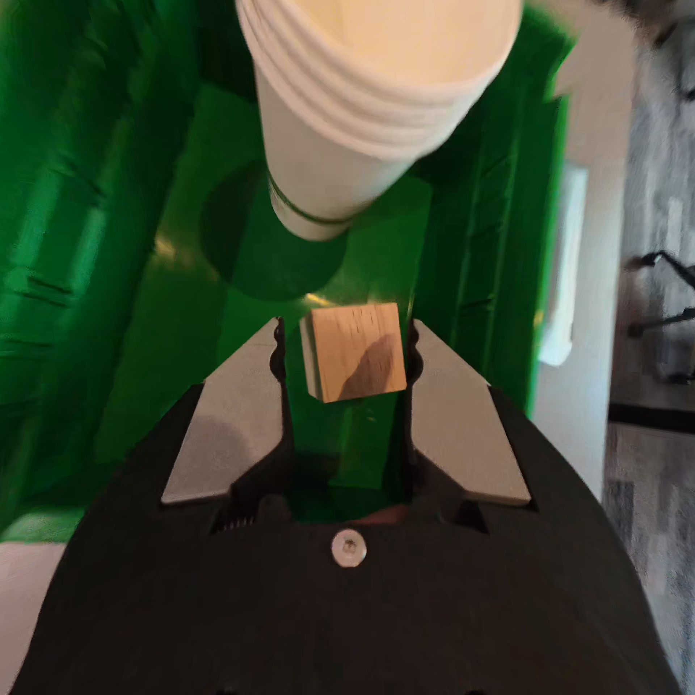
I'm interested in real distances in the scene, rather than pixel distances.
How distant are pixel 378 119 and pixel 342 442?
18.3 cm

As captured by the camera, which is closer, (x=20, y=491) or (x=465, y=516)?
(x=465, y=516)

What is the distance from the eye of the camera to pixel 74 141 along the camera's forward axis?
10.9 cm

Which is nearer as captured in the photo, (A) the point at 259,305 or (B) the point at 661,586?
(A) the point at 259,305

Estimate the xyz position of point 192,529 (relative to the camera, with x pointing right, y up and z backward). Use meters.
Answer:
(-0.030, -0.035, -0.056)

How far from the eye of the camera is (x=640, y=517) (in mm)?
1371

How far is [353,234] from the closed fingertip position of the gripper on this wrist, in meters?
0.099

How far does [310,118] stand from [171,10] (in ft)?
0.415

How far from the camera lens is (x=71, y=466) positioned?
0.146 m

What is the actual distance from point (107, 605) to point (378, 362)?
5.31 inches

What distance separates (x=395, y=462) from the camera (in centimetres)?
21.1

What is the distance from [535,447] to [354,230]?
0.192 m

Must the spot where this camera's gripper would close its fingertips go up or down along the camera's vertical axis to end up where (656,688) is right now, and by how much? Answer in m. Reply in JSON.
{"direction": "down", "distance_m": 0.060}

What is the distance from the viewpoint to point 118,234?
0.464ft

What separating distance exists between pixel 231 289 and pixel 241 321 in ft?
0.073

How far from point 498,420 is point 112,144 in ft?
0.607

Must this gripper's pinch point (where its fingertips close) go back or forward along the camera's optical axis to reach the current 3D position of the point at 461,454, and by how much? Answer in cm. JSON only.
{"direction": "back", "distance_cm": 8.2}

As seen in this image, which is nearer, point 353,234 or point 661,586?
point 353,234

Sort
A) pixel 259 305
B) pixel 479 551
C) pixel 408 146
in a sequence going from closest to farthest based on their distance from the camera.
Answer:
pixel 479 551 → pixel 408 146 → pixel 259 305

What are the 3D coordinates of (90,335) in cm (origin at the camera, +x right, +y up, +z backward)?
(-12.2, 0.6, -13.8)

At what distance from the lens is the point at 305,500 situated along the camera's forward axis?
0.185 meters

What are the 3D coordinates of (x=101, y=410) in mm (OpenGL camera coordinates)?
(-137, -35, -162)

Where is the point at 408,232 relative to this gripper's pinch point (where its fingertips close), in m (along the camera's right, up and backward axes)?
(0.049, 0.078, -0.082)

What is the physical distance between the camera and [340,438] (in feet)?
0.685

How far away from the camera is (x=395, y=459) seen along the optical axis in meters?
0.211

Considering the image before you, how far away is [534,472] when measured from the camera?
6.7 cm

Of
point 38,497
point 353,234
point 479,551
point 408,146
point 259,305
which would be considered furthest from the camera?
point 353,234
